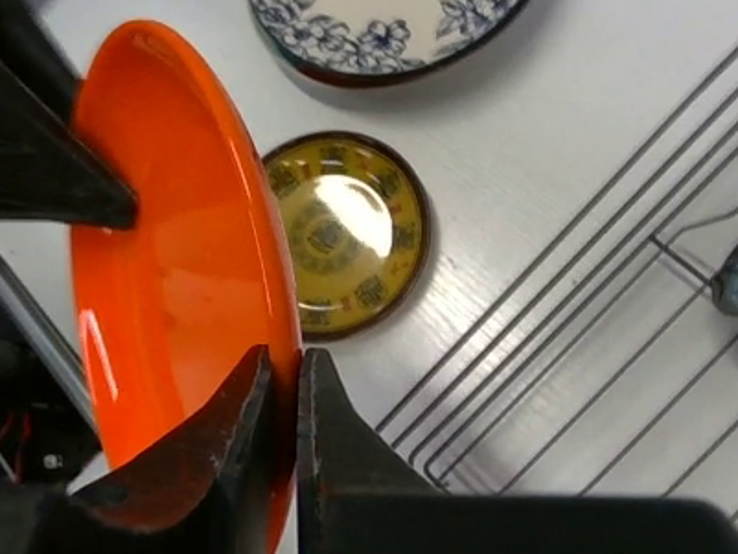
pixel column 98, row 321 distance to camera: 23.9 centimeters
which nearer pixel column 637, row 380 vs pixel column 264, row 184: Pixel column 264, row 184
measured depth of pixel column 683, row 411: 42.6 centimeters
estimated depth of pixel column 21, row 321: 54.3 centimeters
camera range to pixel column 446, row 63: 46.9 centimeters
